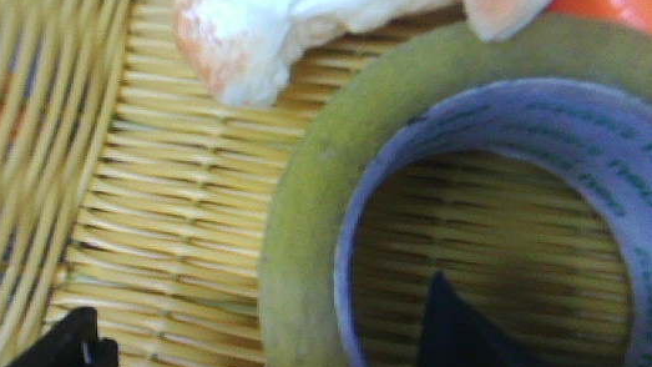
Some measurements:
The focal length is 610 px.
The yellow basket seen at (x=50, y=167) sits 8.7 centimeters from the gripper's fingertips.
